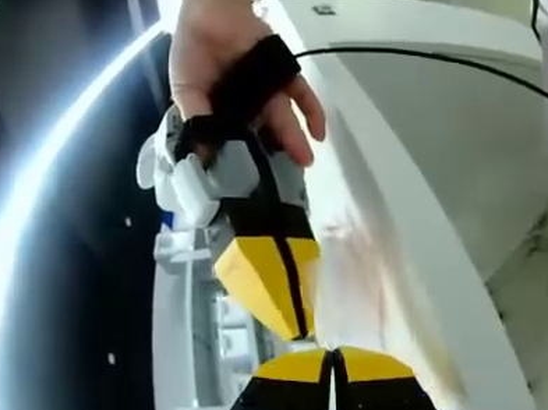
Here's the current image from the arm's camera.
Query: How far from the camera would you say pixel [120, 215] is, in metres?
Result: 3.1 m
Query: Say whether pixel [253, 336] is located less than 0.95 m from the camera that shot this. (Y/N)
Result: N
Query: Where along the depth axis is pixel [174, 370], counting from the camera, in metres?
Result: 2.7 m
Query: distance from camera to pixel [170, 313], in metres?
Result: 3.1 m
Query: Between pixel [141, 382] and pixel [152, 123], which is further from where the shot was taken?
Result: pixel [152, 123]
